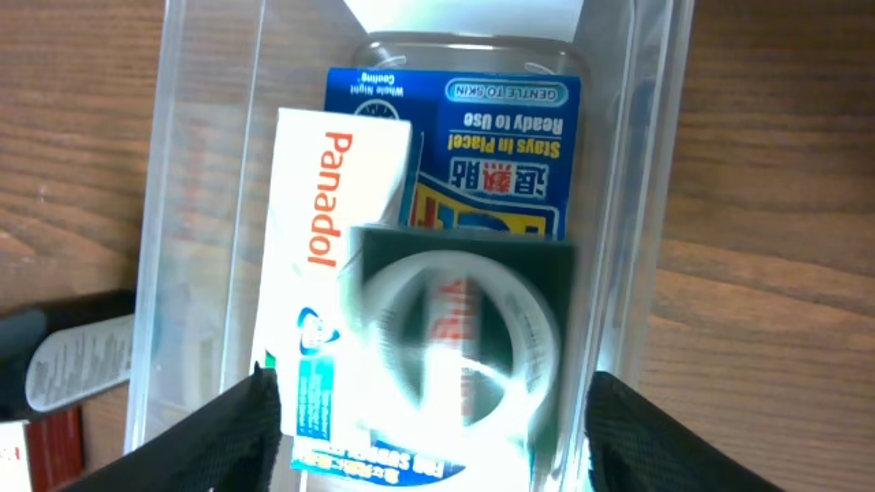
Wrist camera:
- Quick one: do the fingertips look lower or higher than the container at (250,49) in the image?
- The fingertips are lower in the image.
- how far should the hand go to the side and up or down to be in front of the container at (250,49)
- Jog 60 mm to the left and 69 mm up.
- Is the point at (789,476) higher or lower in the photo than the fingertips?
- The point at (789,476) is lower in the photo.
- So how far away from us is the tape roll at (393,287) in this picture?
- I'd estimate 150 mm.
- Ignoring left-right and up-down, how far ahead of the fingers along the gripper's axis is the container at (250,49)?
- 84 mm forward.
